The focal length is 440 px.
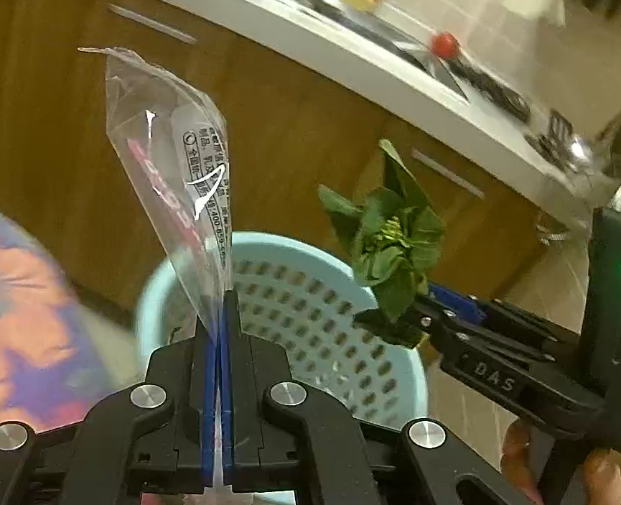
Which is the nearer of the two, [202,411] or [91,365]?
[202,411]

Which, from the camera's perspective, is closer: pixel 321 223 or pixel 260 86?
pixel 260 86

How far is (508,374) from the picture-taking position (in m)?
0.181

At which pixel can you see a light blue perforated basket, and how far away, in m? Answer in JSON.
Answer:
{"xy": [314, 299], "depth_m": 0.485}

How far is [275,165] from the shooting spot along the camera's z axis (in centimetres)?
67.8

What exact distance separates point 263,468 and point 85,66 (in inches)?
28.12

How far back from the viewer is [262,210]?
0.732 metres

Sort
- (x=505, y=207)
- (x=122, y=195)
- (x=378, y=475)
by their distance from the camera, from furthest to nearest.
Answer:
1. (x=122, y=195)
2. (x=505, y=207)
3. (x=378, y=475)

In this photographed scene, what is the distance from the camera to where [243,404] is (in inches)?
3.33

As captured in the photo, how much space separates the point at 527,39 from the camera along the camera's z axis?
0.868 meters

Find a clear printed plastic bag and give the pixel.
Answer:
(181, 184)

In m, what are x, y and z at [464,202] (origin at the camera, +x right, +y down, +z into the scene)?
(0.252, -0.074, 0.682)

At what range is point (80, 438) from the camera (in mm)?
64

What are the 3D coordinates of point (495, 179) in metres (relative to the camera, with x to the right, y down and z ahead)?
(0.295, -0.104, 0.650)

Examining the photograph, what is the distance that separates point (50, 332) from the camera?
20.5 centimetres

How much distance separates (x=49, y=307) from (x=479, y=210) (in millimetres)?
641

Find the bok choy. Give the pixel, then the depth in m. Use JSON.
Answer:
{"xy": [390, 241], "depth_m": 0.230}

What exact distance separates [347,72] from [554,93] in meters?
0.624

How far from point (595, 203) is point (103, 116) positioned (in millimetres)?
825

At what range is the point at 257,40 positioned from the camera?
0.550 m
